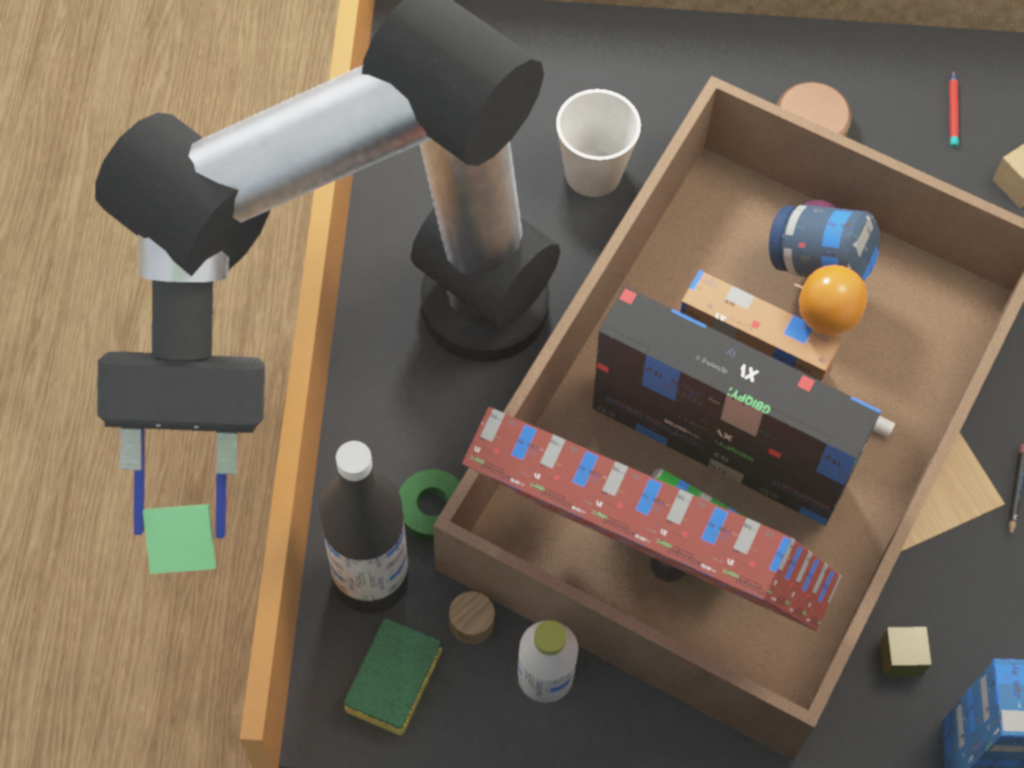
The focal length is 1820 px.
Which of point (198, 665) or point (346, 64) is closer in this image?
point (346, 64)

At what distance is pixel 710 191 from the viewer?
2.04m

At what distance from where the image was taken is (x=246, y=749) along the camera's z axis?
165.3cm

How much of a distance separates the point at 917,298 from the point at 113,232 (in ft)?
4.95

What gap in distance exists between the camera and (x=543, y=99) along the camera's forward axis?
2.10 meters

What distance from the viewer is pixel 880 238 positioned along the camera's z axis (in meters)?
2.02

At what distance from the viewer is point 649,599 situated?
1.83 m

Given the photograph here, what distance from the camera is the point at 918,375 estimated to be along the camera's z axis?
1.94m

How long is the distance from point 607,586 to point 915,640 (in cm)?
30.7

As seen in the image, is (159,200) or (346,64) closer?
(159,200)

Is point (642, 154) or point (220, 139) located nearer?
point (220, 139)

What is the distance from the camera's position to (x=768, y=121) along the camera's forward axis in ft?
6.44

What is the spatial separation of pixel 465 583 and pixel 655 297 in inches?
15.32

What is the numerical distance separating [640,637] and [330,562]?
1.002 feet

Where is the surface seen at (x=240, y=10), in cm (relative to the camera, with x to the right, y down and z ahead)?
(-47.9, -65.9, 320.8)

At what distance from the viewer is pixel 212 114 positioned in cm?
311.0

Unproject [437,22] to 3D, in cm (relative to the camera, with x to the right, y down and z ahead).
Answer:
(-6.1, -29.7, 149.7)
